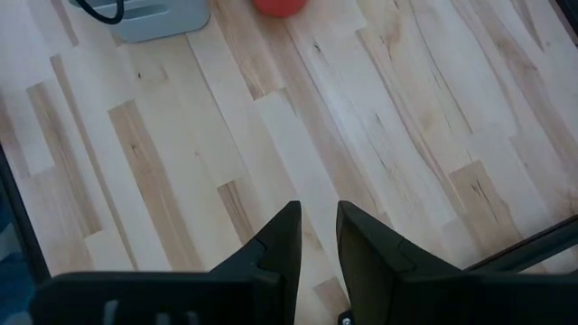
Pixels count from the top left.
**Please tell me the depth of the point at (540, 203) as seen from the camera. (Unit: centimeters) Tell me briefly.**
About 34.7 cm from the camera.

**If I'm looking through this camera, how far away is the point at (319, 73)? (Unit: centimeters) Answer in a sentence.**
Its depth is about 37.3 cm.

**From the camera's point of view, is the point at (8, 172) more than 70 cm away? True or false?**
false

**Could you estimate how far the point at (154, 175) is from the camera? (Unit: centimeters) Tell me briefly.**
Approximately 36.7 cm.

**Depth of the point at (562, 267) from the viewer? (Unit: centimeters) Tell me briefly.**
About 33.6 cm.

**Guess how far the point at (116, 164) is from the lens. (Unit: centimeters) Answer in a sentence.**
The camera is 37.0 cm from the point at (116, 164).

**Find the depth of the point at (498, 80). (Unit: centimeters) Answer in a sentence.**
Its depth is about 36.4 cm.

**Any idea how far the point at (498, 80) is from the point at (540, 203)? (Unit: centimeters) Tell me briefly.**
15.6 cm

